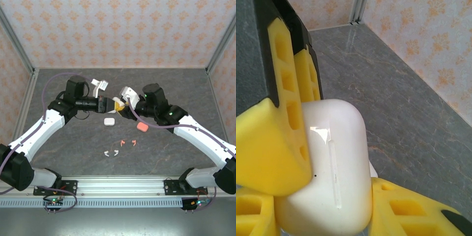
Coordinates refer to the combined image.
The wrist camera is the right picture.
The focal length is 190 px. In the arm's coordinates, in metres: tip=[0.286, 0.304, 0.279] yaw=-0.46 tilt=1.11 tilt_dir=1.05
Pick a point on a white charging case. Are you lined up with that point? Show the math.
White charging case: pixel (337, 163)
Going straight down, the gripper lands at: (327, 188)
Offset right in the picture ~ 0.000 m
Offset up in the picture ~ 0.002 m
Picture right, in the arm's axes = (cos(yaw), sin(yaw)) = (cos(-0.46), sin(-0.46)) = (0.896, -0.444)
Picture up, in the arm's axes = (-sin(yaw), cos(yaw)) = (0.444, 0.896)
Move = offset right * picture right + offset up * picture up = 0.000 * (0.896, -0.444) + 0.002 * (0.444, 0.896) = (0.001, 0.002) m
Goal = tip + move = (0.286, 0.304) + (0.001, 0.002) = (0.287, 0.306) m
Distance to move = sqrt(0.001**2 + 0.002**2) = 0.002 m
Lined up (within 0.02 m)? 0.002 < 0.02, so yes
